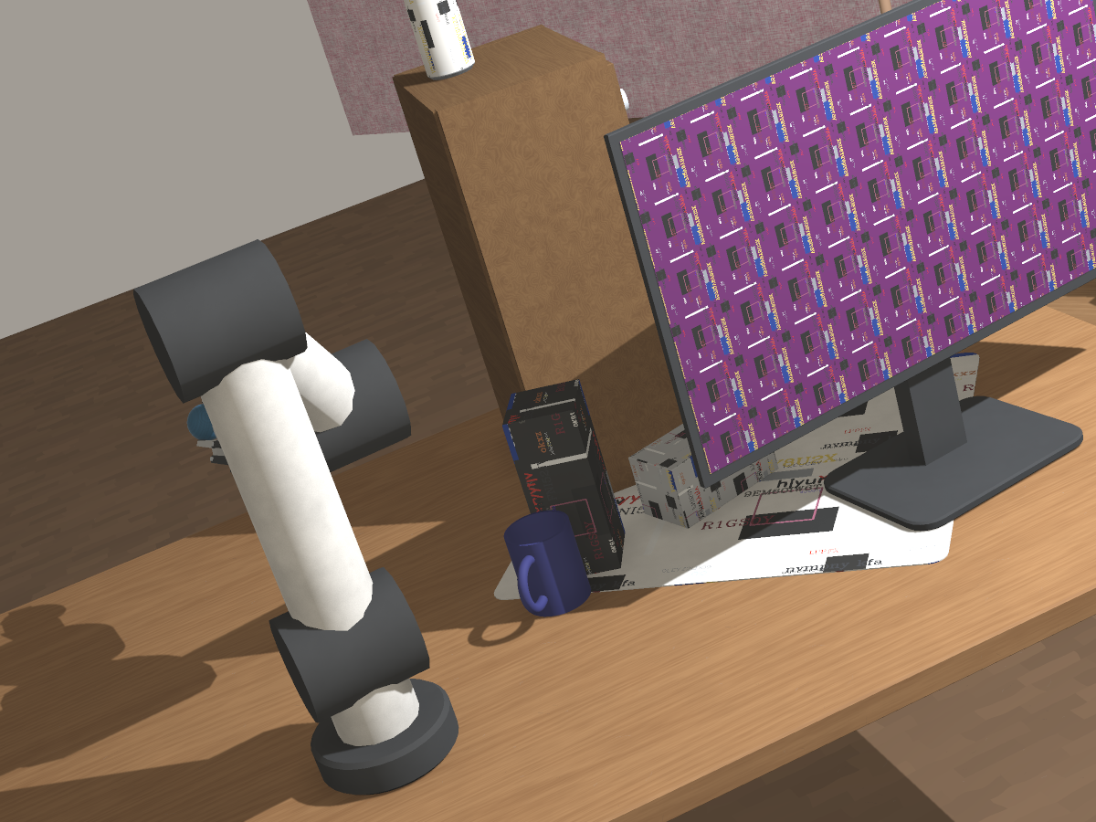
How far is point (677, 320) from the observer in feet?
4.893

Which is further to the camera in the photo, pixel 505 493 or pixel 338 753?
pixel 505 493

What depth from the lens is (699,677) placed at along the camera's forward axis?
148.4 centimetres

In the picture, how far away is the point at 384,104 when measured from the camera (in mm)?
7065

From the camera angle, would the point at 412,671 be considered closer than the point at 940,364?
Yes

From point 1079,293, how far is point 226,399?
5.921ft

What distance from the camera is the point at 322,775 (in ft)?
4.883

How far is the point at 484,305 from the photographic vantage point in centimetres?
182.2

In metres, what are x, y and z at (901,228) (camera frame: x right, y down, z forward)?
(0.333, -0.171, 1.588)

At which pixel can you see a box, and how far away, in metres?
(565, 468), 1.650 metres

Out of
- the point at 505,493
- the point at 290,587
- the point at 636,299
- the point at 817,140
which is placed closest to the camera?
the point at 290,587

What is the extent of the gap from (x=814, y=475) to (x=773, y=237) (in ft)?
1.091

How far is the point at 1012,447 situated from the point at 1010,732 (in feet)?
3.151

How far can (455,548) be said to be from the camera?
1837 millimetres

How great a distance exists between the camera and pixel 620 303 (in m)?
1.775

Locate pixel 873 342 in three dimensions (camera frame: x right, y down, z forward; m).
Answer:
(0.309, -0.065, 1.604)

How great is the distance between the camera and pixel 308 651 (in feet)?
4.641

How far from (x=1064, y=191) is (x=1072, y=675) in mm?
1131
